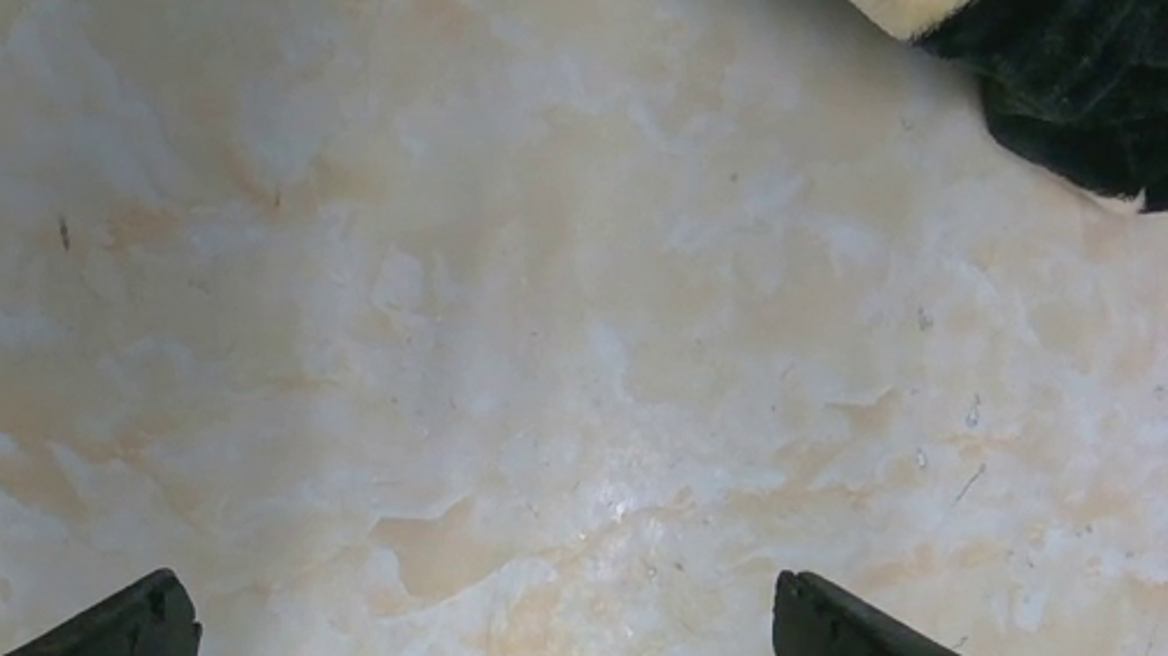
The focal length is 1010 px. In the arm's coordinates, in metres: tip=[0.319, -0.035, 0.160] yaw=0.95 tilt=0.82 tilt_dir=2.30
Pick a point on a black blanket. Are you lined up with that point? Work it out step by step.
Black blanket: at (1134, 22)
Going straight down, the gripper lands at: (369, 500)
Offset right in the image ≈ 0.180 m
Offset up in the image ≈ 0.123 m
Image right, in the arm's axes = (cos(yaw), sin(yaw)) = (cos(0.95), sin(0.95)) = (0.582, 0.813)
Image up, in the arm's axes = (-sin(yaw), cos(yaw)) = (-0.813, 0.582)
Move = offset right × image right + offset up × image up = 0.180 × (0.582, 0.813) + 0.123 × (-0.813, 0.582) = (0.005, 0.218) m
Goal = tip + move = (0.319, -0.035) + (0.005, 0.218) = (0.324, 0.183) m
Length of the move = √(0.005² + 0.218²) = 0.218 m
Lined up (within 0.02 m)? 0.218 ≥ 0.02, so no
